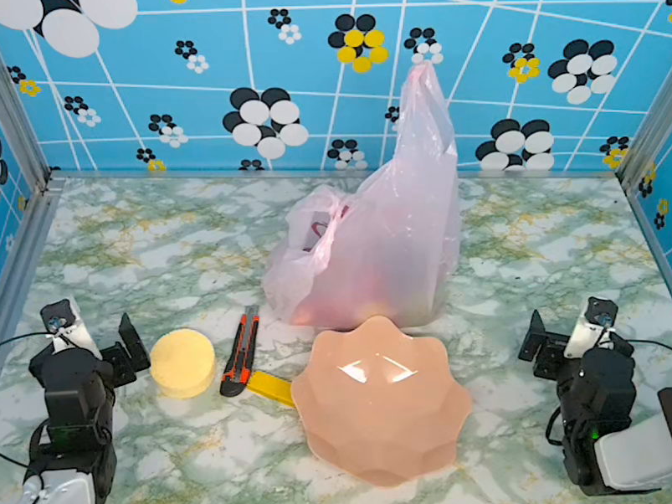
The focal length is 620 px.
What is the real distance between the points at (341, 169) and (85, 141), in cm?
51.3
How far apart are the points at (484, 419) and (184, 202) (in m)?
0.660
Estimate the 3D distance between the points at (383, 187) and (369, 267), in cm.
12.3
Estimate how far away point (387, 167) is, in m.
0.863
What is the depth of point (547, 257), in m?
1.099
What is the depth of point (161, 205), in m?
1.176
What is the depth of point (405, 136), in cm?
84.9
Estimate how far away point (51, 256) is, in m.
1.108
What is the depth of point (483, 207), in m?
1.184
